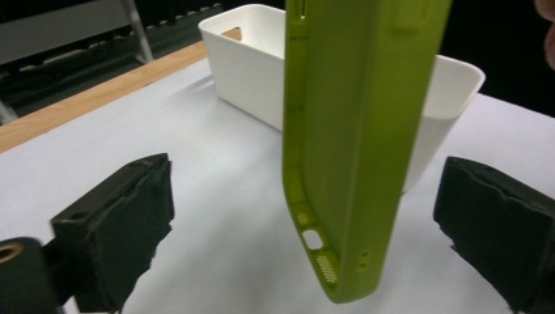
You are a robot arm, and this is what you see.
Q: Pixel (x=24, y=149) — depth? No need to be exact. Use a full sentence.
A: Seen from the camera, pixel (x=24, y=149) lies at a depth of 31 centimeters.
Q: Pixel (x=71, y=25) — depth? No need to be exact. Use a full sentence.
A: Seen from the camera, pixel (x=71, y=25) lies at a depth of 137 centimeters.
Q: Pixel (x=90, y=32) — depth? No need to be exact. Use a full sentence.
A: Seen from the camera, pixel (x=90, y=32) lies at a depth of 145 centimeters.
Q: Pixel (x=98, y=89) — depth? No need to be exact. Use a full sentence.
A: Seen from the camera, pixel (x=98, y=89) lies at a depth of 44 centimeters.
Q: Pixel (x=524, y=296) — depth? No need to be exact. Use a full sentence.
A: Seen from the camera, pixel (x=524, y=296) lies at a depth of 7 centimeters.
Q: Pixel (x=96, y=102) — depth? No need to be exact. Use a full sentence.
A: Seen from the camera, pixel (x=96, y=102) lies at a depth of 41 centimeters.
